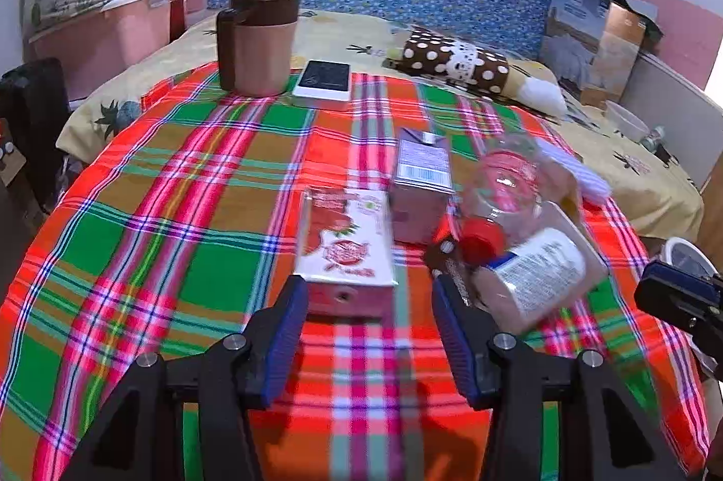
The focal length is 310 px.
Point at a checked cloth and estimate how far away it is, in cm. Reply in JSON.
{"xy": [169, 240], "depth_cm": 17.7}
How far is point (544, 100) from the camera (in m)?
0.711
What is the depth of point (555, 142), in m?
0.403
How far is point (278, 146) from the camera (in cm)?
27.3
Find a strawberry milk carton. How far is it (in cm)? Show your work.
Position in the image: (346, 235)
Opposite edges: (297, 250), (391, 254)
Size in the image = sqrt((391 - 297)**2 + (254 - 250)**2) = 94 px
Real size ~ 4.9 cm
Depth = focal length * real size / size in the image = 310 * 4.9 / 94 = 16.2 cm
